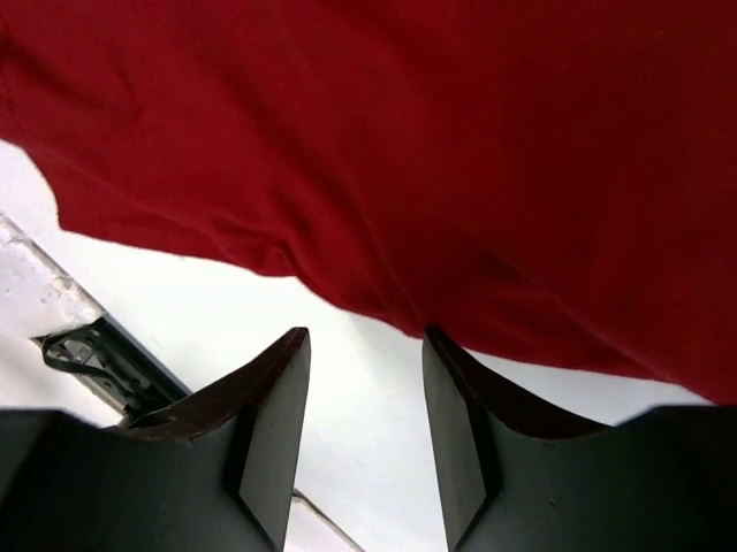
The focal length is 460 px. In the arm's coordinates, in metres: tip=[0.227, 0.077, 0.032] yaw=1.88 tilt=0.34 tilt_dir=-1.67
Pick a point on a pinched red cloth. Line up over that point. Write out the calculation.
Pinched red cloth: pixel (504, 175)
Going straight down, the gripper lands at: (382, 297)
Error right in the image ≈ 0.033 m
Error up in the image ≈ 0.053 m
Image right, in the arm's axes = (cos(yaw), sin(yaw)) = (cos(1.88), sin(1.88)) = (-0.304, 0.953)
Image up, in the arm's axes = (-sin(yaw), cos(yaw)) = (-0.953, -0.304)
Move = error right × image right + error up × image up = 0.033 × (-0.304, 0.953) + 0.053 × (-0.953, -0.304) = (-0.061, 0.015) m
New position = tip + move = (0.227, 0.077) + (-0.061, 0.015) = (0.166, 0.092) m
Length of the move = √((-0.061)² + 0.015²) = 0.063 m
Lined up to begin with (within 0.02 m)? 0.063 ≥ 0.02, so no
